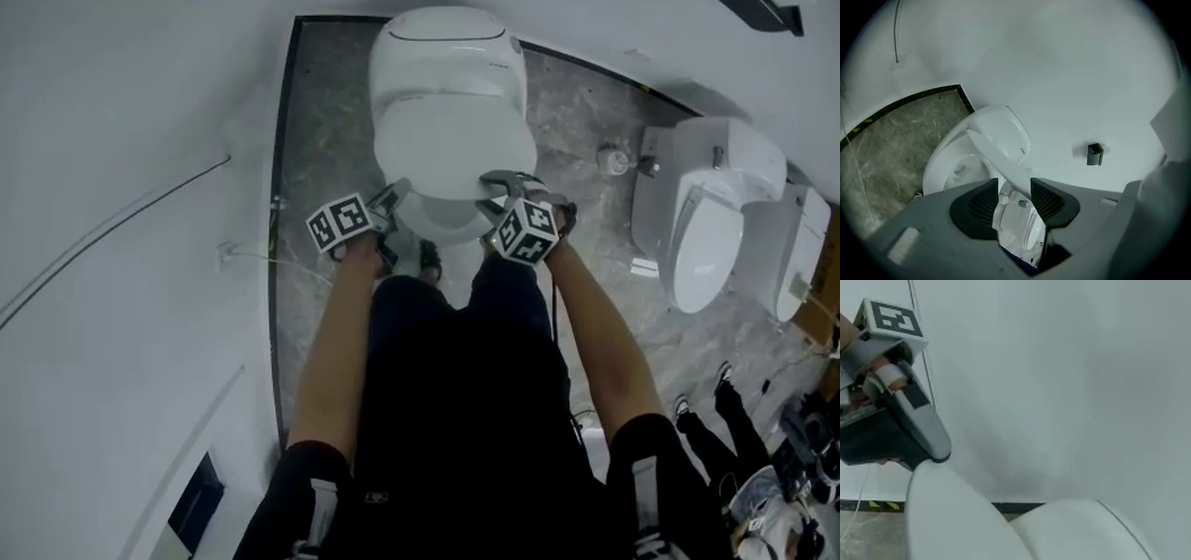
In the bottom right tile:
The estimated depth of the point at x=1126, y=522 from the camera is 351 millimeters.
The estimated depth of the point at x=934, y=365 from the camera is 714 millimeters.
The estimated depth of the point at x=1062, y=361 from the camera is 837 millimeters.
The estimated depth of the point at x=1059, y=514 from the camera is 426 millimeters.
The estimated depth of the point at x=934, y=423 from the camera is 187 millimeters.
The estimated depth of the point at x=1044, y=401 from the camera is 887 millimeters.
